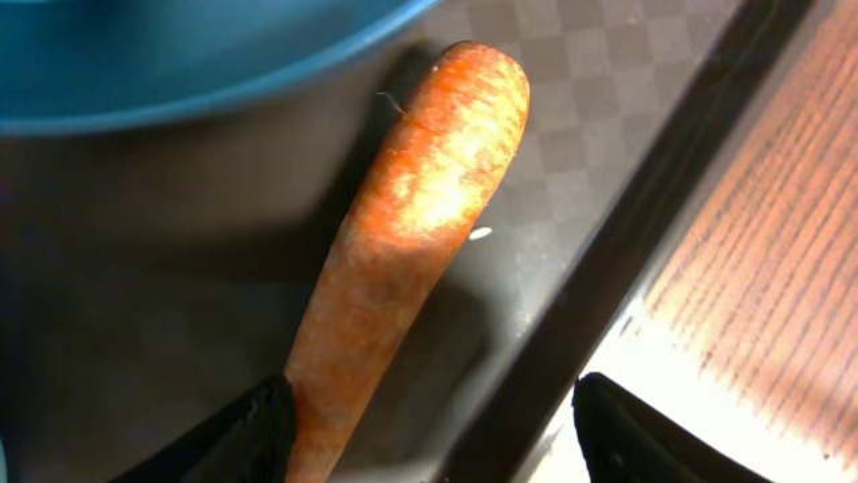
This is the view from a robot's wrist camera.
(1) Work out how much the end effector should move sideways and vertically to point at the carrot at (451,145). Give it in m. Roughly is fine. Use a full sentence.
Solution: Centering the claw on the carrot means moving it 0.00 metres right and 0.05 metres up.
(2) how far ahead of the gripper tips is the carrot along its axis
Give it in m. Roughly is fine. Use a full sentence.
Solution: The forward offset of the carrot from the gripper's fingertips along the gripper's pointing direction is 0.02 metres.
